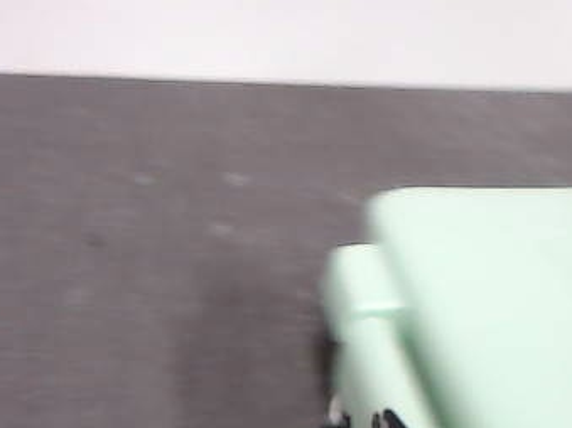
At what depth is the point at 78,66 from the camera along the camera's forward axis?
70.3 cm

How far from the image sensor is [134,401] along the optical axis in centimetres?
35.6

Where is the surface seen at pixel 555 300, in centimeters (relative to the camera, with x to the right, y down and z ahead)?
(10.5, 3.4, 29.0)

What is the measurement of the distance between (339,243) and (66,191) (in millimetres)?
183

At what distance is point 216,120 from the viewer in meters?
0.64

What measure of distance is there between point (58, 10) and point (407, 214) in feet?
1.46

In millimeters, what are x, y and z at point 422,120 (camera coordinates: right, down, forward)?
(122, -84, 679)

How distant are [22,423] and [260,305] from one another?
13.5cm

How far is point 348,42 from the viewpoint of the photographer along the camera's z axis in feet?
2.38

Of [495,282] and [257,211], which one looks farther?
[257,211]

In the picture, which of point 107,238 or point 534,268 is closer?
point 534,268

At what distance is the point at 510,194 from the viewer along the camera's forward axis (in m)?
0.37

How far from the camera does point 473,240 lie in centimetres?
32.7

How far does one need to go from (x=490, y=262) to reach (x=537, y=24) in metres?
0.50

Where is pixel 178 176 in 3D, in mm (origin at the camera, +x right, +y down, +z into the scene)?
(-75, -26, 553)

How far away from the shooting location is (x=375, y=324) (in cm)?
29.3

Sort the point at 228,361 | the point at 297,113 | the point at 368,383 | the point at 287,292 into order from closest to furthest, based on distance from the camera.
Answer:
the point at 368,383 → the point at 228,361 → the point at 287,292 → the point at 297,113

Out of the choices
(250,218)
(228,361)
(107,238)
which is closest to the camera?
(228,361)

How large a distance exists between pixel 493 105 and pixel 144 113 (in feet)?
1.05

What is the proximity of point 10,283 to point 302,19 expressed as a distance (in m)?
0.39

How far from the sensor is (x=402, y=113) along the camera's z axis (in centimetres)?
68.7

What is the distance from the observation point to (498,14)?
2.402 ft

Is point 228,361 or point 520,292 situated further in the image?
point 228,361
